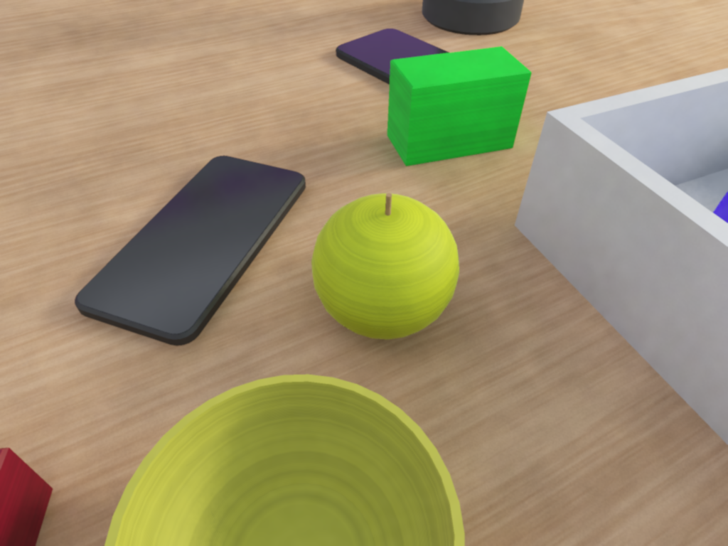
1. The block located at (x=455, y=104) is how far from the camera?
13.1 in
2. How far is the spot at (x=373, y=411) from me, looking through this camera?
7.4 in
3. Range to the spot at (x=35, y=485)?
7.5 in
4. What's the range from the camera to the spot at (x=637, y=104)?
10.6 in
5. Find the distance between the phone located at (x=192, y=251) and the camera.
11.2 in
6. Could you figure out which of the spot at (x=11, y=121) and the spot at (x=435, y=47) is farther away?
the spot at (x=435, y=47)
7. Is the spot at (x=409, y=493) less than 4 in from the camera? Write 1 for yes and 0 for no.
0
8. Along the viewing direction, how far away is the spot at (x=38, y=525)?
7.5 in
